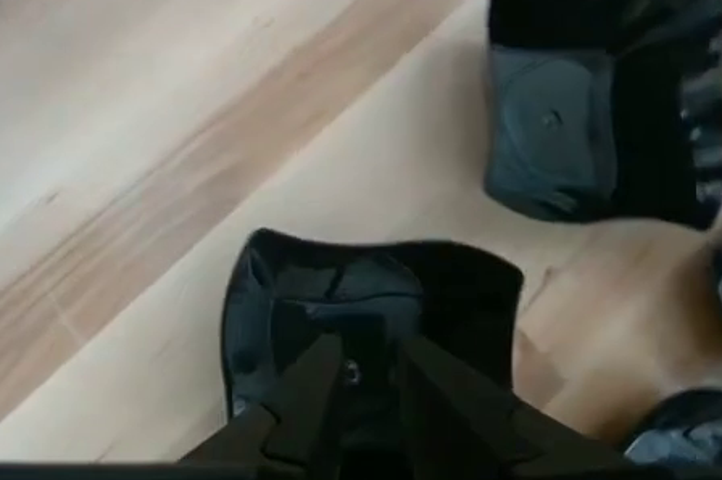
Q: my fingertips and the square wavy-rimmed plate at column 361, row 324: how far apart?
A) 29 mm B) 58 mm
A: A
